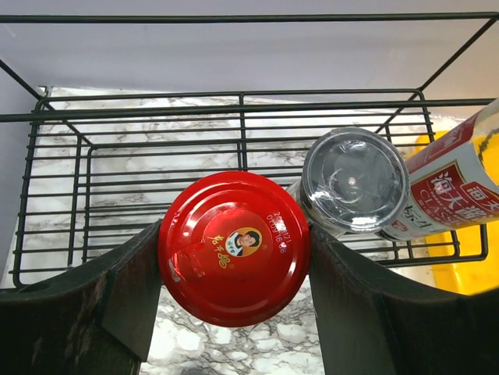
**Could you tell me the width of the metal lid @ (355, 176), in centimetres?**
6.0

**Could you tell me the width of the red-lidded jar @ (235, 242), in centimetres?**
6.2

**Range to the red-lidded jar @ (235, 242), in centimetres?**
12.2

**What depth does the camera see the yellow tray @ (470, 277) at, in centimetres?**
43.4

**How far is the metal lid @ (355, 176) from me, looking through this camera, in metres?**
0.175

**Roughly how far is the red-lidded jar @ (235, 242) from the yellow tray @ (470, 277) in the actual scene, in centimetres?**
46.0

